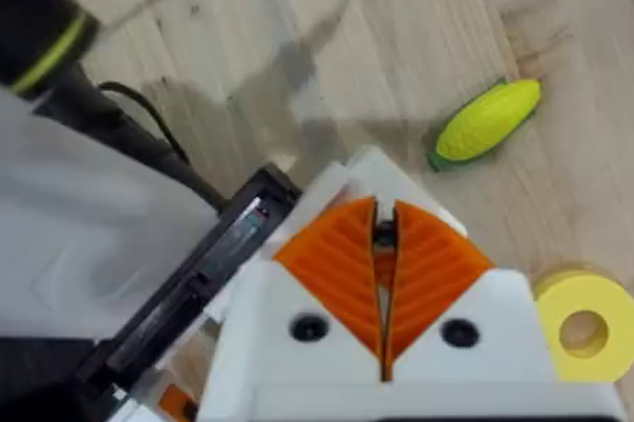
**Width across the vegetable, please. Roughly is fine.**
3 centimetres

**what length is the vegetable
Roughly is fine.**
9 centimetres

**From this vantage point, how far off is the vegetable? Roughly is fine.**
34 centimetres

